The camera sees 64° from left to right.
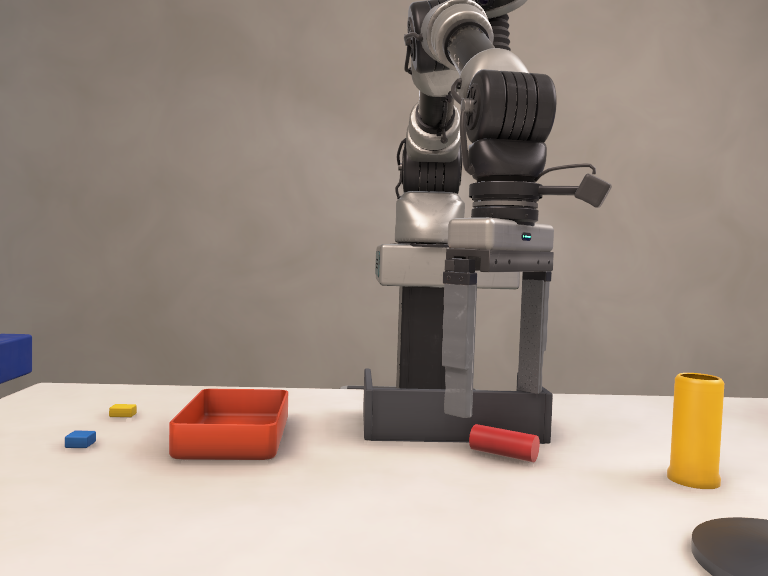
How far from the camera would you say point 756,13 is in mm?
2908

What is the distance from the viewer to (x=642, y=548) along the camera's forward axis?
424 mm

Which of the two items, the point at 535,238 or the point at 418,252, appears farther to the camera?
the point at 418,252

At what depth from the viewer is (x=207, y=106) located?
282.3cm

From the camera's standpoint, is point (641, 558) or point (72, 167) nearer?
point (641, 558)

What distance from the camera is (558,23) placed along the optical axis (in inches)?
113.01

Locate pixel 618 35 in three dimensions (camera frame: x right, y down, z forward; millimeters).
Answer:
(1102, -1187, 2886)

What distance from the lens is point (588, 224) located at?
2930 millimetres

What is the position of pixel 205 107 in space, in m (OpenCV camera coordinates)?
(-0.821, -0.830, 2.823)

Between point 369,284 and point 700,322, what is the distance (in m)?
1.62

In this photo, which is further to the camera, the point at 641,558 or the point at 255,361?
the point at 255,361

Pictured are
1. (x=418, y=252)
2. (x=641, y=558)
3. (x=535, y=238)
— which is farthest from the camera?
(x=418, y=252)

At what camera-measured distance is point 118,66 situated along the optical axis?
2.80 m

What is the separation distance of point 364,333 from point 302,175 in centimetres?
79.5

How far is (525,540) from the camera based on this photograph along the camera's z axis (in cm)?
43.1

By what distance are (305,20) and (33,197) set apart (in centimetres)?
148.8

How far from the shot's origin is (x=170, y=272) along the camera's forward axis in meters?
2.86

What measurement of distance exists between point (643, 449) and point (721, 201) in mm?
2732

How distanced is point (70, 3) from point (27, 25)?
0.22 m

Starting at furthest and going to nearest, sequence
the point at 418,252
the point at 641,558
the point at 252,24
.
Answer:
1. the point at 252,24
2. the point at 418,252
3. the point at 641,558

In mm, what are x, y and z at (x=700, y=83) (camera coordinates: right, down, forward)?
(1503, -971, 2915)

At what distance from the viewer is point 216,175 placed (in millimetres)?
2842

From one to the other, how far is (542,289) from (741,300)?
282.1 centimetres
